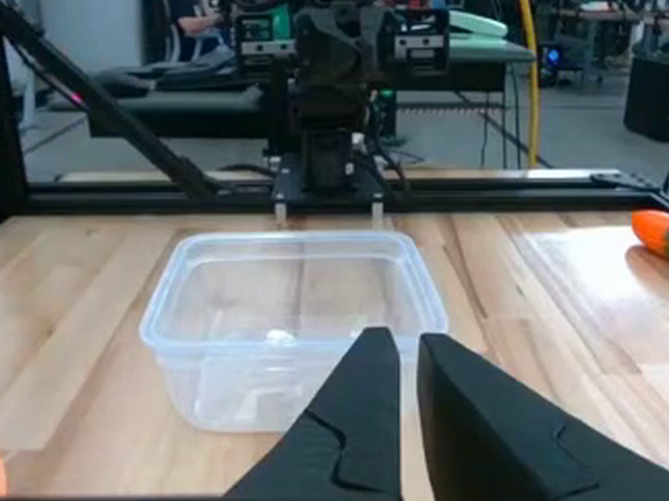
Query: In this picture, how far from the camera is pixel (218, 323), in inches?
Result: Approximately 20 in.
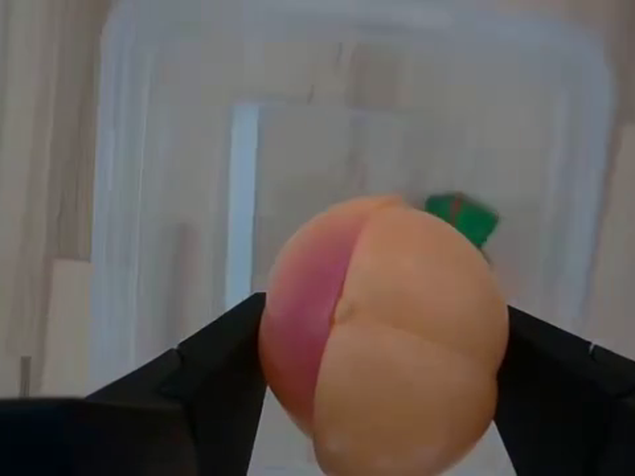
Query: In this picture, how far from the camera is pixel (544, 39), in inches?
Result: Approximately 8 in.
